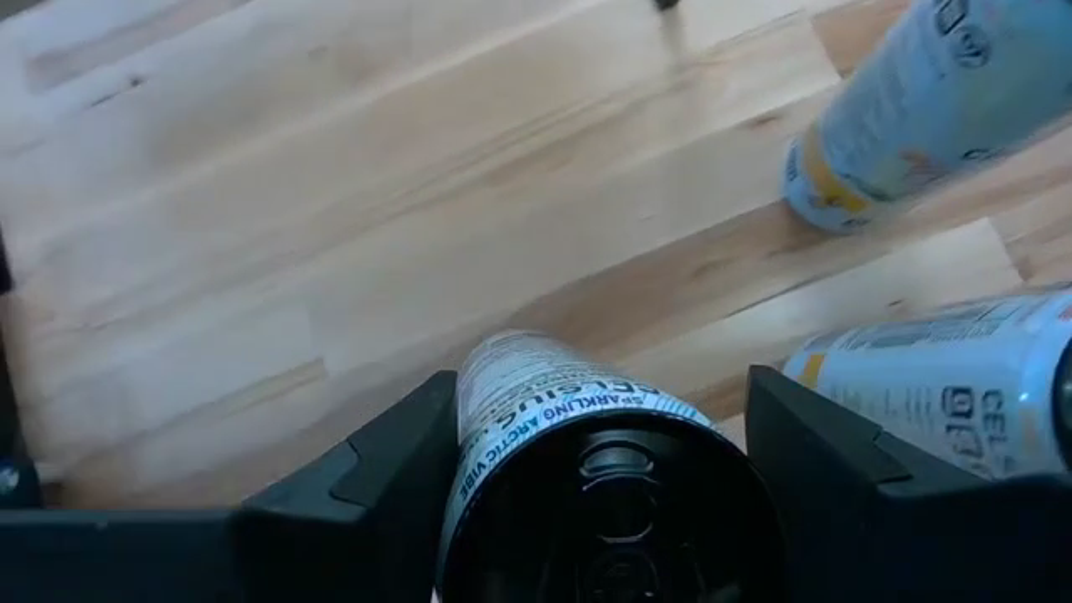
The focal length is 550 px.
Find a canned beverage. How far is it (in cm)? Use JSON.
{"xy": [955, 376], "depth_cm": 13.1}
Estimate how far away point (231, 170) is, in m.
0.301
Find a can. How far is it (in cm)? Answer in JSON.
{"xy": [612, 508], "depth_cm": 8.2}
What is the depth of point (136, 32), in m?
0.317
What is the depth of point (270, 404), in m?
0.281
